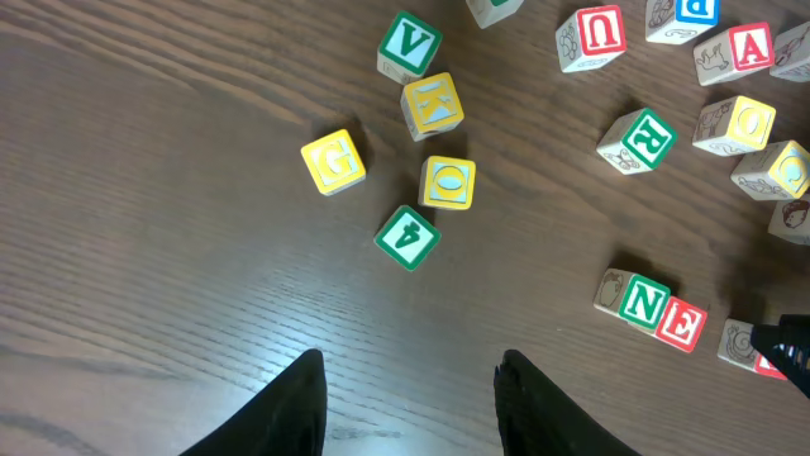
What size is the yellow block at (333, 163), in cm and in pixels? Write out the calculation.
True size ≈ 3.2 cm
Edges: (322, 138), (345, 187)
Size in the image = √((345 - 322)² + (187 - 138)²) = 54 px
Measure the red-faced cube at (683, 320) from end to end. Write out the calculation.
True size ≈ 2.8 cm
Edges: (672, 344), (690, 305)
Size in the image = √((690 - 672)² + (344 - 305)²) = 43 px
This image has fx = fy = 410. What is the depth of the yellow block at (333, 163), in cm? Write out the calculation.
Distance = focal length · true size / size in the image = 410 · 3.2 / 54 = 24.3 cm
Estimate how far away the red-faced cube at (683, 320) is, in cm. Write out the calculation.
Distance = focal length · true size / size in the image = 410 · 2.8 / 43 = 26.7 cm
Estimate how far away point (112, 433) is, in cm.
26.3
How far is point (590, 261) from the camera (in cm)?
29.2
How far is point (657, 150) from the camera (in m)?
0.263
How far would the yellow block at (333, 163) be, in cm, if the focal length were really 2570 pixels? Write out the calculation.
Distance = focal length · true size / size in the image = 2570 · 3.2 / 54 = 152.3 cm
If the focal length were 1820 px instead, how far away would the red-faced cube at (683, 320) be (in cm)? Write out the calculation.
Distance = focal length · true size / size in the image = 1820 · 2.8 / 43 = 118.5 cm
